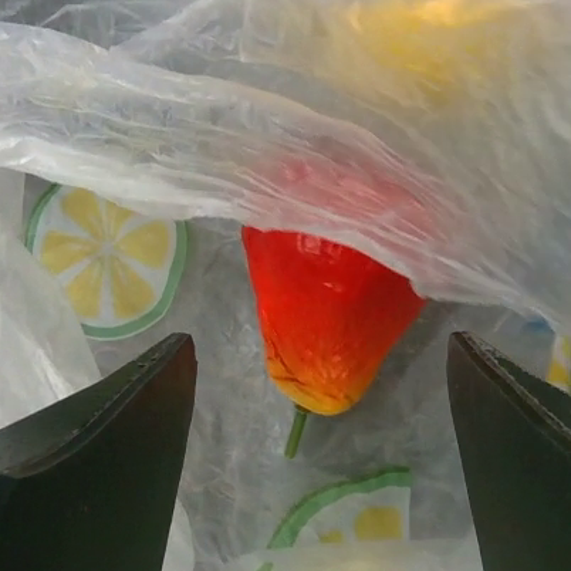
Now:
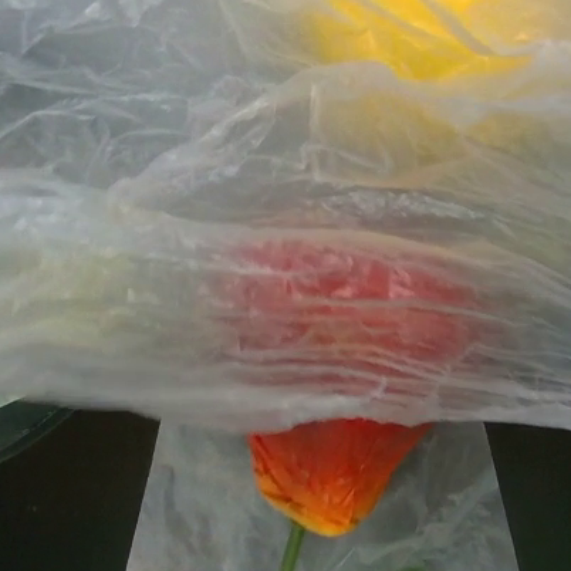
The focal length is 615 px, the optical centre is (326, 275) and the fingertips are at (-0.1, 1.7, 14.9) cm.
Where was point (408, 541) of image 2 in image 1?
[396, 432]
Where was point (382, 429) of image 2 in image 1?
[369, 310]
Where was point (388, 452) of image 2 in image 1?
[378, 337]
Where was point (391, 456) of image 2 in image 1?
[381, 342]
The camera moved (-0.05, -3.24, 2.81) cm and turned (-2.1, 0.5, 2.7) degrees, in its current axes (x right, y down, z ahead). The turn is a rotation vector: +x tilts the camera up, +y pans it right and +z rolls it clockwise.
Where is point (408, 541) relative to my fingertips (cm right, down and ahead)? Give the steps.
Same point in image 1: (396, 432)
Lens distortion: small
Without the rotation = (396, 432) rotated by (2.1, -0.5, -2.7) degrees = (397, 405)
Shift in y = 405 - 541 = -136 px
Pixels from centre = 405 - 275 = 130 px
Depth = (focal length · move down - pixels from centre · move ahead) / shift = (615 · (-3.24) - 130 · 2.81) / (-136) = (-1992.6 - 365.3) / (-136) = -2357.9 / (-136) = 17.3 cm
Right of the camera = (x - centre x) · depth / focal length = (408 - 326) · 17.3 / 615 = 2.3 cm
Down from the camera = (y - centre y) · depth / focal length = (541 - 275) · 17.3 / 615 = 7.5 cm
From the fingertips = (right, down, depth) - fingertips = (2.3, 7.5, 17.3) - (-0.1, 1.7, 14.9) = (2.4, 5.8, 2.4) cm
Is that point where the fingertips would close? no
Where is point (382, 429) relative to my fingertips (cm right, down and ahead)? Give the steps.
Same point in image 1: (369, 310)
Lens distortion: small
Without the rotation = (369, 310) rotated by (2.1, -0.5, -2.7) degrees = (365, 285)
Shift in y = 285 - 429 = -144 px
Pixels from centre = 285 - 275 = 10 px
Depth = (focal length · move down - pixels from centre · move ahead) / shift = (615 · (-3.24) - 10 · 2.81) / (-144) = (-1992.6 - 28.1) / (-144) = -2020.7 / (-144) = 14.0 cm
Right of the camera = (x - centre x) · depth / focal length = (382 - 326) · 14.0 / 615 = 1.3 cm
Down from the camera = (y - centre y) · depth / focal length = (429 - 275) · 14.0 / 615 = 3.5 cm
From the fingertips = (right, down, depth) - fingertips = (1.3, 3.5, 14.0) - (-0.1, 1.7, 14.9) = (1.4, 1.8, -0.9) cm
Is that point where the fingertips would close? yes
